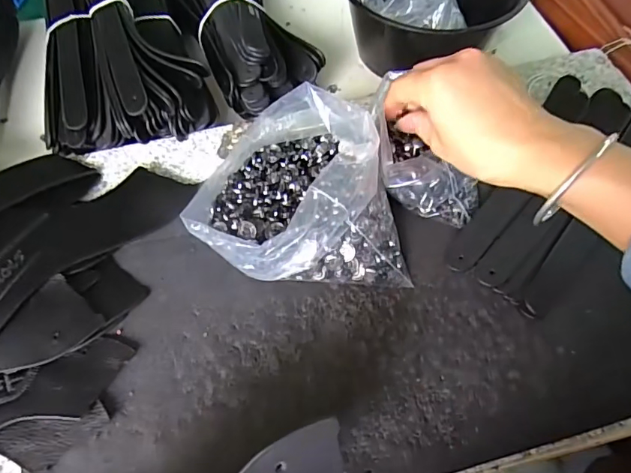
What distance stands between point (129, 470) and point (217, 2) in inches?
15.30

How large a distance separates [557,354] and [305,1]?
436 mm

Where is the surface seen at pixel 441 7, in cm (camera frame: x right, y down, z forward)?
(11.0, -19.9, 42.0)

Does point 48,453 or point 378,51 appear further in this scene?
point 378,51

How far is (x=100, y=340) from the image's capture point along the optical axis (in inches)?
11.85

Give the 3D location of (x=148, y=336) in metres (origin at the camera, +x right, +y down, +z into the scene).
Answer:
(-0.108, 0.064, 0.305)

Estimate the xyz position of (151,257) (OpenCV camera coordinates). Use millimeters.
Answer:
(-117, 15, 337)

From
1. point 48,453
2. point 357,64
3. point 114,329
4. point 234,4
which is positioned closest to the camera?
point 48,453

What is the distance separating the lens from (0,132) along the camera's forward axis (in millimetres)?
428

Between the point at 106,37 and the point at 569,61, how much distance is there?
1.344 ft

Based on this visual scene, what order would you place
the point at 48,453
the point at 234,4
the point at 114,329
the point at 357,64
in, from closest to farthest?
the point at 48,453, the point at 114,329, the point at 234,4, the point at 357,64

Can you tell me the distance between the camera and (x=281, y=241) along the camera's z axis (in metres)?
0.294

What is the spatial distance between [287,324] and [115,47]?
0.882 ft

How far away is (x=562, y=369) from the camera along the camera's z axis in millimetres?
293

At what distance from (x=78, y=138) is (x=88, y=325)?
0.558 ft

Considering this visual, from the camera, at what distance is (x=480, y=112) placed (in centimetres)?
27.5

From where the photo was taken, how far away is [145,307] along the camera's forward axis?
31.5 centimetres

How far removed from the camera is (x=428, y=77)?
0.283m

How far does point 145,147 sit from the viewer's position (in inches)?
15.35

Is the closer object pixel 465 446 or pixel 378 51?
pixel 465 446

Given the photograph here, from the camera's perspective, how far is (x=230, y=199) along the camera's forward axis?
1.030ft

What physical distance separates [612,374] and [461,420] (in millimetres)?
97
